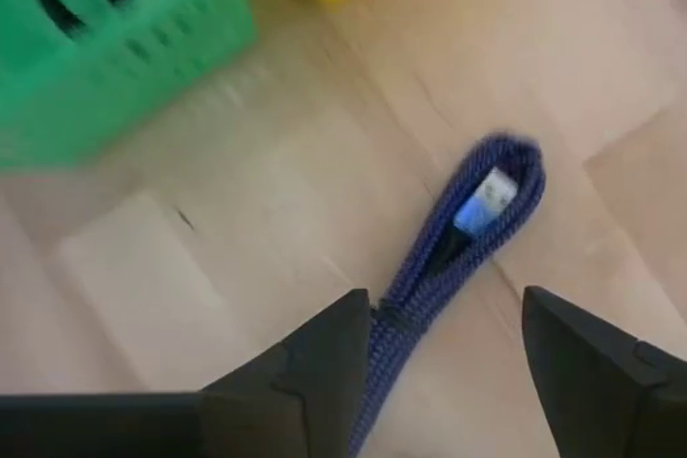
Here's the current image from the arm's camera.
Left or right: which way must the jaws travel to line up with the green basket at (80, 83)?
left
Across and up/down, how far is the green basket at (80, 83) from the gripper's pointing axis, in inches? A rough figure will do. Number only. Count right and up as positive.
[-4, 2]
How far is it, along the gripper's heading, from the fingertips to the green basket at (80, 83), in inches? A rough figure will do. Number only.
1
